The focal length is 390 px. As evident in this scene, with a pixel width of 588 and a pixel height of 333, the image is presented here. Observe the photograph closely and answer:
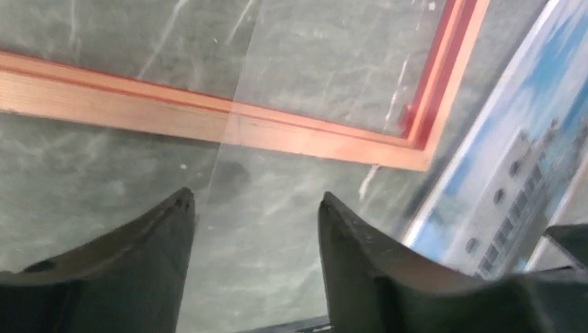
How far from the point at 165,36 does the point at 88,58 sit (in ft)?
0.12

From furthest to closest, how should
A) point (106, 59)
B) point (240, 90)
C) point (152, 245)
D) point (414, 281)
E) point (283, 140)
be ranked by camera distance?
1. point (283, 140)
2. point (240, 90)
3. point (106, 59)
4. point (152, 245)
5. point (414, 281)

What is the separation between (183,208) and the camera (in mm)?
127

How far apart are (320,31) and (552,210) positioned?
0.46 metres

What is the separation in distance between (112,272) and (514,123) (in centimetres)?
41.3

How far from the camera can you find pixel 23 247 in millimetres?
171

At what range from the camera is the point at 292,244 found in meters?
0.28

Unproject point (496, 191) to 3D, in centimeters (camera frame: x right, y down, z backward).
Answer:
(20.9, 2.5, -41.2)

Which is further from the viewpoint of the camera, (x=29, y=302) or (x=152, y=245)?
(x=152, y=245)

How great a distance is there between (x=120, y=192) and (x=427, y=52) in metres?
0.23

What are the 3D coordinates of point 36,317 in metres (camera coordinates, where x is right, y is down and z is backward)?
(-0.034, 0.020, -0.050)

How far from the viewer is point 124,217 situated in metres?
0.20

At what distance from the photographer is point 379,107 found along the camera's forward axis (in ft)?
0.92

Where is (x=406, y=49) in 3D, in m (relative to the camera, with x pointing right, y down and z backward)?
(0.080, -0.083, -0.277)

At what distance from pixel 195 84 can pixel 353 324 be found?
144 millimetres

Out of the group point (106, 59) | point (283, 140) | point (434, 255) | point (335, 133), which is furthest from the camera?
point (434, 255)

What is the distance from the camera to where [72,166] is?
172 mm

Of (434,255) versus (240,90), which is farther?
(434,255)

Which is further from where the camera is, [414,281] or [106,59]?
[106,59]

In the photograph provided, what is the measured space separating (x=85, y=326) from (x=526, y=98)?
43.3 centimetres

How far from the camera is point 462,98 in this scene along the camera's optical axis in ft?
1.11

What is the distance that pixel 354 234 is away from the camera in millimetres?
100

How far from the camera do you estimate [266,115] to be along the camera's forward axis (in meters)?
0.22
